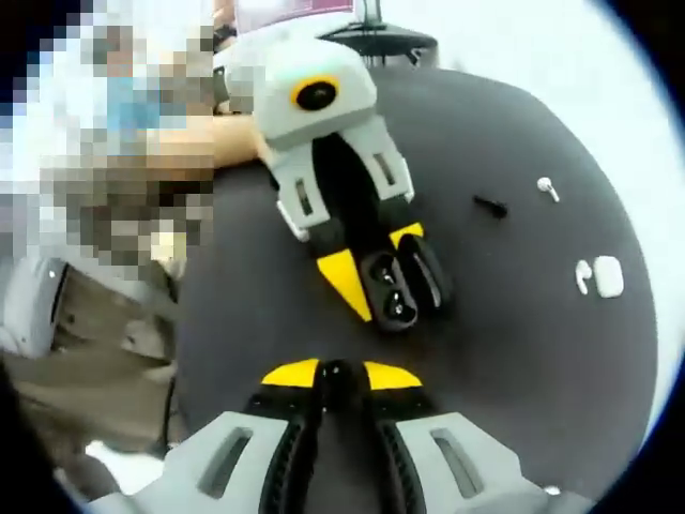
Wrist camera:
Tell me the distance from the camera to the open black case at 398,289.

Approx. 116 mm.

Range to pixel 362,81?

Approx. 99 mm.

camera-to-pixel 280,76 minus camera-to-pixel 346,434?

Approx. -28 mm.

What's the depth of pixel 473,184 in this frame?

Approx. 183 mm.

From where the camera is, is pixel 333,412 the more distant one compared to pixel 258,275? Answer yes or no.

No.

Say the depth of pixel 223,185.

Approx. 223 mm.

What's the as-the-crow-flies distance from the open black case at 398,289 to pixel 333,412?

Approx. 89 mm.

